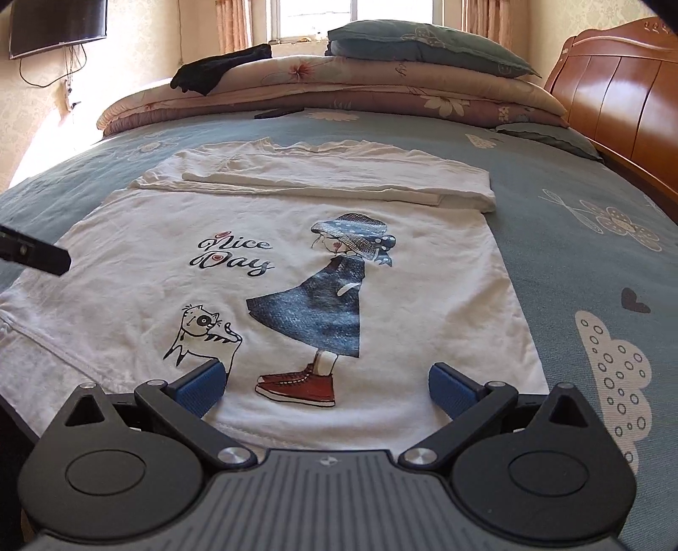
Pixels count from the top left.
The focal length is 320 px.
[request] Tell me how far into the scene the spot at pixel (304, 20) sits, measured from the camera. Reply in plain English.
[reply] Looking through the camera, the spot at pixel (304, 20) is about 1.924 m away.
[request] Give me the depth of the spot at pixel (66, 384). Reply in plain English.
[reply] The camera sees the spot at pixel (66, 384) at a depth of 0.139 m.
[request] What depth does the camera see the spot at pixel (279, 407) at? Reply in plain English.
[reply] The spot at pixel (279, 407) has a depth from the camera of 0.141 m.
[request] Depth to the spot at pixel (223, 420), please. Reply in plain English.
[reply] The camera sees the spot at pixel (223, 420) at a depth of 0.134 m.
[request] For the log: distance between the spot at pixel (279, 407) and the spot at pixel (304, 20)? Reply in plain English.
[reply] As the crow flies, the spot at pixel (279, 407) to the spot at pixel (304, 20) is 2.947 m.
